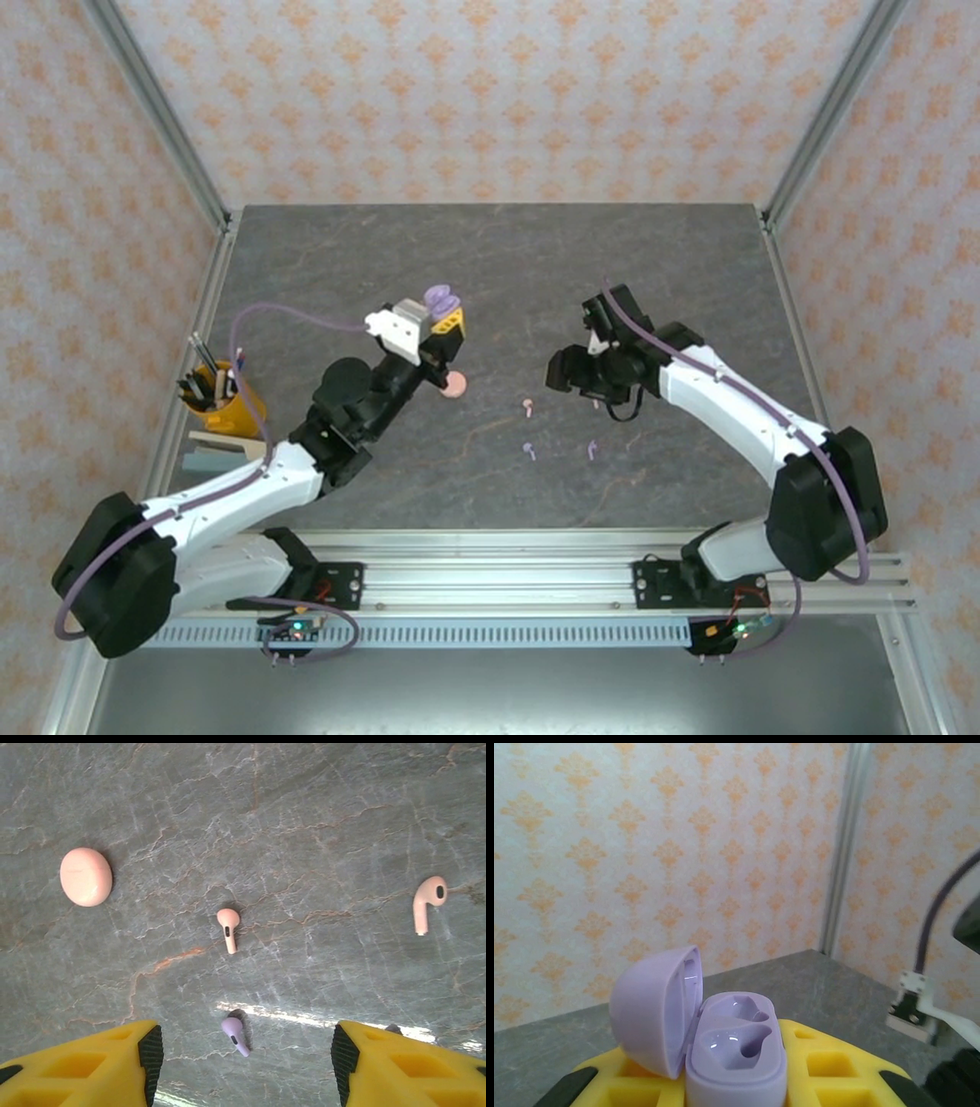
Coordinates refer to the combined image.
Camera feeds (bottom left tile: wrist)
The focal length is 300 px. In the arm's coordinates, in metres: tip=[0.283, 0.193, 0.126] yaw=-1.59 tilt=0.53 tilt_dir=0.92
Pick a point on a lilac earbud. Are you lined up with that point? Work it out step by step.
Lilac earbud: at (236, 1035)
Where the gripper would land: (321, 953)
Offset right in the picture ≈ -0.057 m
Offset up in the picture ≈ -0.065 m
Picture right, in the arm's axes = (cos(yaw), sin(yaw)) = (cos(-1.59), sin(-1.59)) = (-0.019, -1.000)
Picture up, in the arm's axes = (-sin(yaw), cos(yaw)) = (1.000, -0.019)
Move = offset right · picture right + offset up · picture up = -0.057 · (-0.019, -1.000) + (-0.065) · (1.000, -0.019) = (-0.064, 0.058) m
New position = tip + move = (0.283, 0.193) + (-0.064, 0.058) = (0.219, 0.251) m
Length of the move = √((-0.064)² + 0.058²) = 0.086 m
Lined up (within 0.02 m)? 0.086 ≥ 0.02, so no
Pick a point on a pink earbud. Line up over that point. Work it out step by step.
Pink earbud: at (228, 927)
Where the gripper would land: (321, 953)
Offset right in the picture ≈ -0.059 m
Offset up in the picture ≈ 0.015 m
Picture right, in the arm's axes = (cos(yaw), sin(yaw)) = (cos(-1.59), sin(-1.59)) = (-0.019, -1.000)
Picture up, in the arm's axes = (-sin(yaw), cos(yaw)) = (1.000, -0.019)
Move = offset right · picture right + offset up · picture up = -0.059 · (-0.019, -1.000) + 0.015 · (1.000, -0.019) = (0.016, 0.059) m
New position = tip + move = (0.283, 0.193) + (0.016, 0.059) = (0.299, 0.252) m
Length of the move = √(0.016² + 0.059²) = 0.061 m
Lined up before moving (within 0.02 m)? 0.061 ≥ 0.02, so no
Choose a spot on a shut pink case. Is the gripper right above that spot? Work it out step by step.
Shut pink case: at (86, 876)
Where the gripper would land: (321, 953)
Offset right in the picture ≈ -0.185 m
Offset up in the picture ≈ 0.050 m
Picture right, in the arm's axes = (cos(yaw), sin(yaw)) = (cos(-1.59), sin(-1.59)) = (-0.019, -1.000)
Picture up, in the arm's axes = (-sin(yaw), cos(yaw)) = (1.000, -0.019)
Move = offset right · picture right + offset up · picture up = -0.185 · (-0.019, -1.000) + 0.050 · (1.000, -0.019) = (0.054, 0.184) m
New position = tip + move = (0.283, 0.193) + (0.054, 0.184) = (0.337, 0.377) m
Length of the move = √(0.054² + 0.184²) = 0.192 m
Lined up (within 0.02 m)? 0.192 ≥ 0.02, so no
